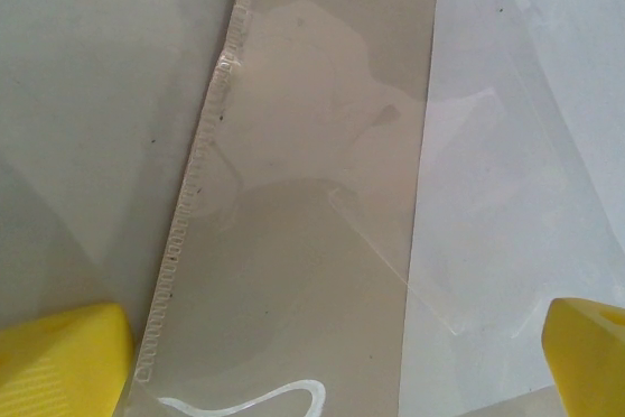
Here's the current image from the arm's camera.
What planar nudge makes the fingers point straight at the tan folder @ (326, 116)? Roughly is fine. left: 0 centimetres and up: 4 centimetres
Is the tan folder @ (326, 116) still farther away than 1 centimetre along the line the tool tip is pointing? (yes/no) yes
